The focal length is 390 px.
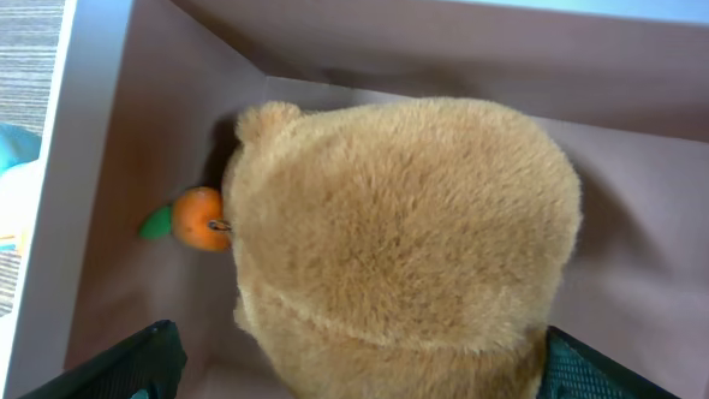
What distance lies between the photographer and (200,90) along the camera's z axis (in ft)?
0.377

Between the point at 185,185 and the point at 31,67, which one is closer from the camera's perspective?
the point at 185,185

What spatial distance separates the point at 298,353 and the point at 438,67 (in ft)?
0.276

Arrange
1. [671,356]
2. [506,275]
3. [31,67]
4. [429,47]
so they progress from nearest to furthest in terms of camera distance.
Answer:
[506,275]
[429,47]
[671,356]
[31,67]

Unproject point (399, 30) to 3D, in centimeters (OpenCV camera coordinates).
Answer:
(1.1, -4.0, 9.2)

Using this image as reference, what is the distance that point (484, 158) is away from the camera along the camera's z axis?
3.21 inches

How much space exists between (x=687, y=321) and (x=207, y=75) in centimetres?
18.6

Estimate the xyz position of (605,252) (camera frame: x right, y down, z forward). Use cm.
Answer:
(9.4, 2.0, 14.5)

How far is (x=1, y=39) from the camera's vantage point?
204 mm

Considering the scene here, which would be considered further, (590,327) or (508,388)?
(590,327)

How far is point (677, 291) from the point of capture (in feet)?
0.461

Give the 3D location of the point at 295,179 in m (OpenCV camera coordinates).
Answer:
(-0.013, -0.004, 0.086)

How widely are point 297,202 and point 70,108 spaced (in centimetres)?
5.3

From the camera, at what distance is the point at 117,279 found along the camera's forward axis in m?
0.100

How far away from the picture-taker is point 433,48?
3.88 inches

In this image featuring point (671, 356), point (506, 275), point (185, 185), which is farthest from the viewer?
point (671, 356)

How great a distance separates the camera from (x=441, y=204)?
0.080 meters

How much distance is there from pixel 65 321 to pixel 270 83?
0.102 meters

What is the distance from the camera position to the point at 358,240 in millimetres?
83

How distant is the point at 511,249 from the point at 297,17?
0.073m

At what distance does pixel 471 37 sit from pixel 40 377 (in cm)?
12.4

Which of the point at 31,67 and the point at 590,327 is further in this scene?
the point at 31,67

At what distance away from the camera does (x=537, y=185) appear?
79 mm
